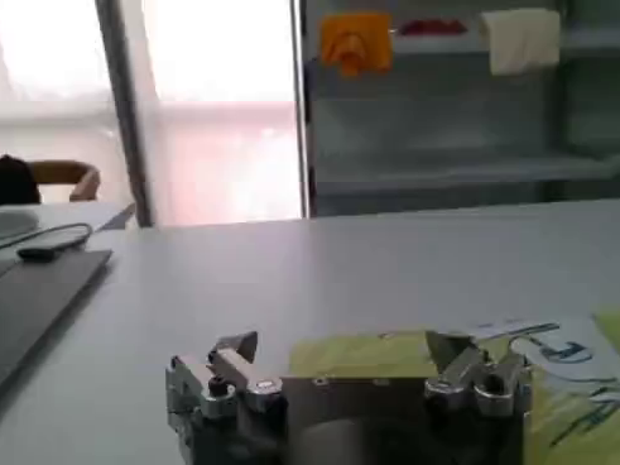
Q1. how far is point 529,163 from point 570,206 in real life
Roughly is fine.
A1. 70 centimetres

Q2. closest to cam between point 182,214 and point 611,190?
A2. point 611,190

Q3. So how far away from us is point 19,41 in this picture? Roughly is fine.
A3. 161 centimetres

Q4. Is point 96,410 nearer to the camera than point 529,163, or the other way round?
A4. point 96,410

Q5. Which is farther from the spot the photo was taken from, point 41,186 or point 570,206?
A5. point 41,186

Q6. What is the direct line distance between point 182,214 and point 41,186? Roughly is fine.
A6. 55 centimetres

